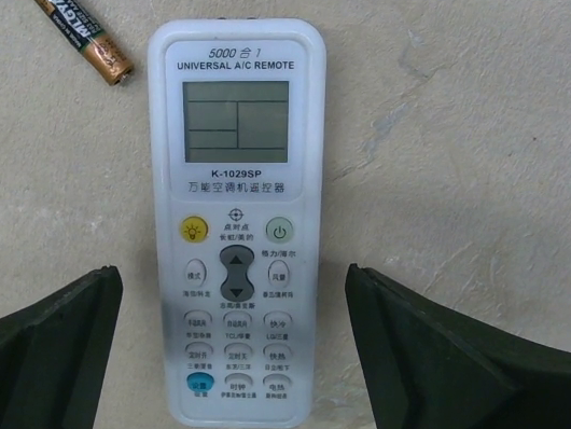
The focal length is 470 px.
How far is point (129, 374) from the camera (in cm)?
17.9
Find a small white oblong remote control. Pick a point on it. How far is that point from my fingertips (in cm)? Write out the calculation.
Where the fingertips would meet: pixel (233, 271), depth: about 14.8 cm
Small white oblong remote control: pixel (235, 69), depth: about 12.6 cm
Forward = object depth - fingertip depth = 12.6 - 14.8 = -2.2 cm
Right of the fingertips: about 0.1 cm
Down from the fingertips: about -5.8 cm
Distance = sqrt(forward^2 + right^2 + down^2) = sqrt((-2.2)^2 + 0.1^2 + (-5.8)^2) = 6.2 cm
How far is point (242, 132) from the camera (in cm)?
13.0
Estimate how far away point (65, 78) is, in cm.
15.1
